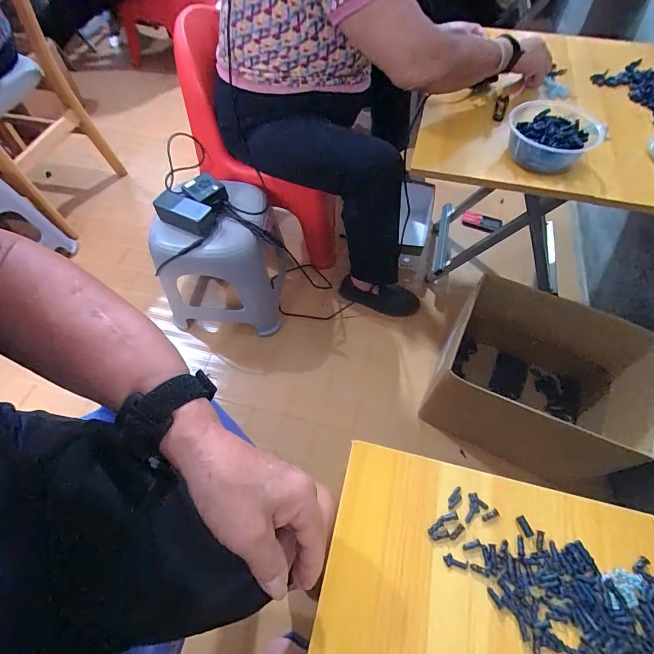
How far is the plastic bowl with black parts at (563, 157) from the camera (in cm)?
64.2
